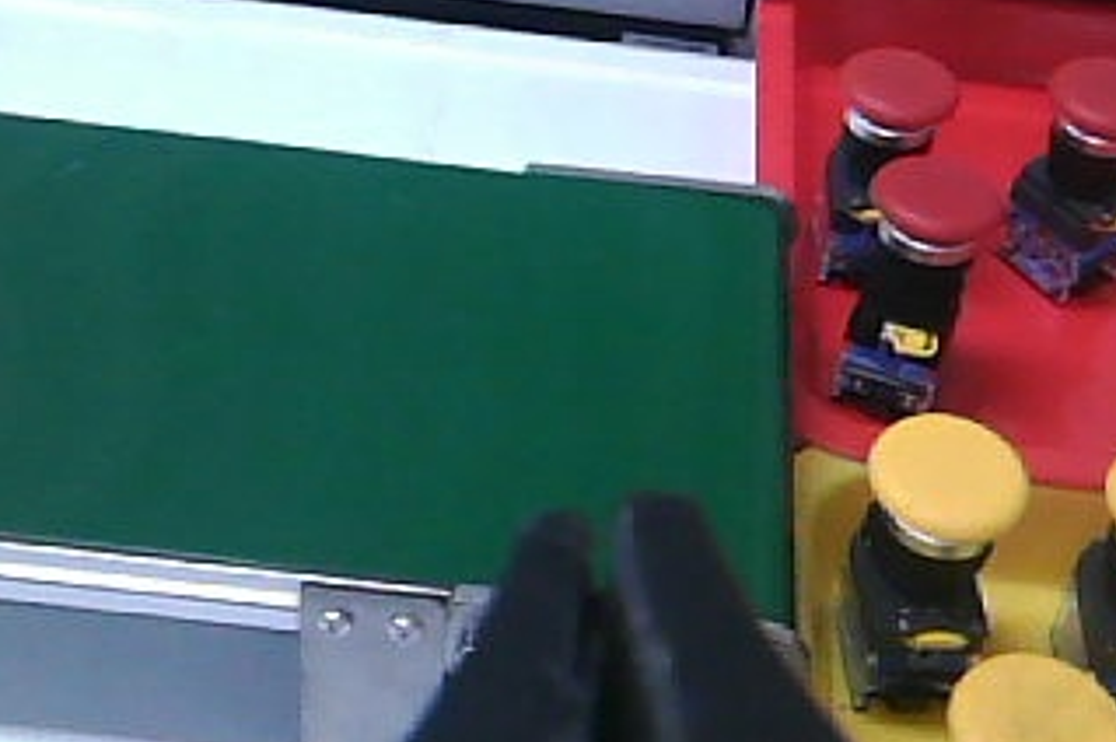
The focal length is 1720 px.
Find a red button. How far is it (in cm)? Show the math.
Location: (904, 89)
Edge pixels: (844, 89), (956, 89)
Apparent span = 956 - 844 = 112 px
True span ≈ 3.5 cm
Distance = focal length · true span / apparent span = 1720 · 3.5 / 112 = 53.8 cm
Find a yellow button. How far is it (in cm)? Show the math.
Location: (949, 481)
Edge pixels: (869, 479), (1026, 479)
Apparent span = 1026 - 869 = 157 px
True span ≈ 3.7 cm
Distance = focal length · true span / apparent span = 1720 · 3.7 / 157 = 40.5 cm
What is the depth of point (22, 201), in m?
0.47
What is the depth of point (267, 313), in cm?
44.4
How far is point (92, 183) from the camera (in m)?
0.48
